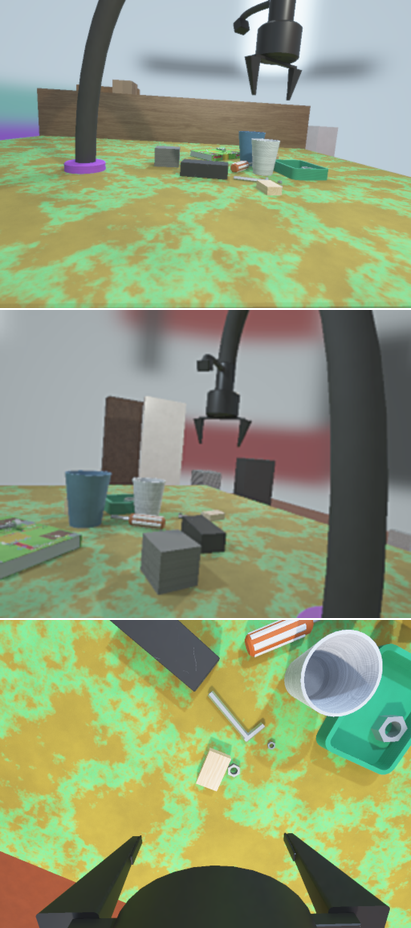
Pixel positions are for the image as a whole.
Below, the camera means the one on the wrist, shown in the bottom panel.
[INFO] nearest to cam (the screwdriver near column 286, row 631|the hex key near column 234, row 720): the screwdriver
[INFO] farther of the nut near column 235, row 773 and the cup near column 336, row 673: the nut
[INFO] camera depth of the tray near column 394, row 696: 30.8 cm
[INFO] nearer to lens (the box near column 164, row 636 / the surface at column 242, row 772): the box near column 164, row 636
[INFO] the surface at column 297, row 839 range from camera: 15.9 cm
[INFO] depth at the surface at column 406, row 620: 28.1 cm
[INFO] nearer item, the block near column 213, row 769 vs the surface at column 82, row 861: the block near column 213, row 769
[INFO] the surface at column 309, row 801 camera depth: 36.5 cm
